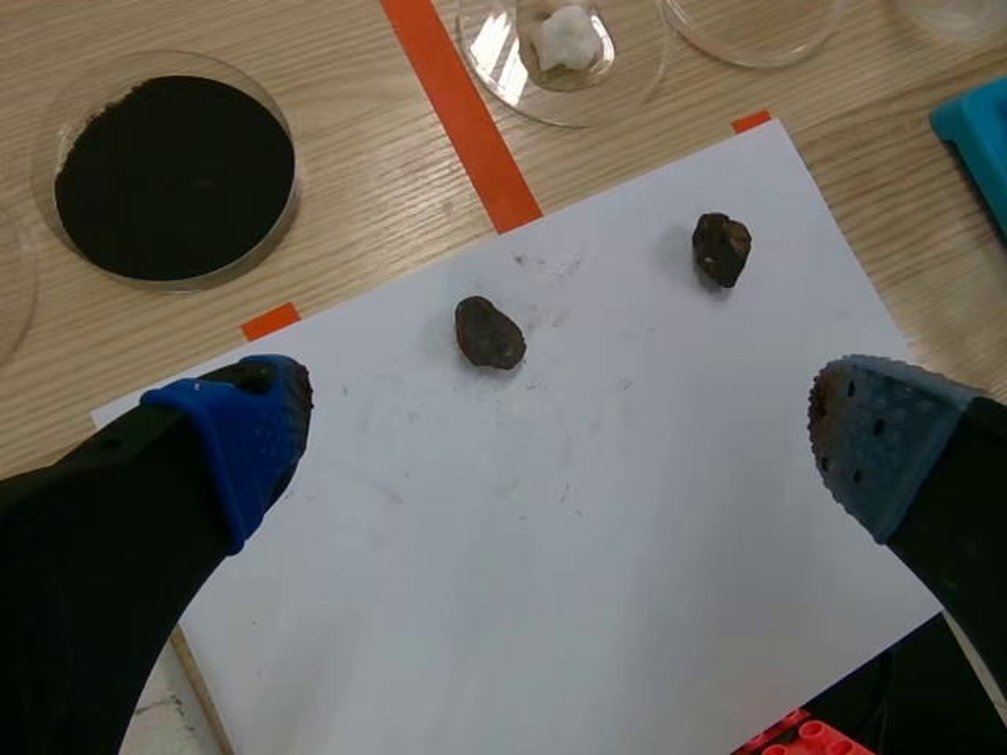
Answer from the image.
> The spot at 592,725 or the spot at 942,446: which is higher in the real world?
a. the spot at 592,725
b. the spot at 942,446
b.
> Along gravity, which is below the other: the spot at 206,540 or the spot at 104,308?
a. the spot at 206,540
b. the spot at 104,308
b.
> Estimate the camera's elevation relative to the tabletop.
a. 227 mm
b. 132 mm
a.
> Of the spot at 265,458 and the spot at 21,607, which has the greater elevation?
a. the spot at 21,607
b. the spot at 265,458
a.
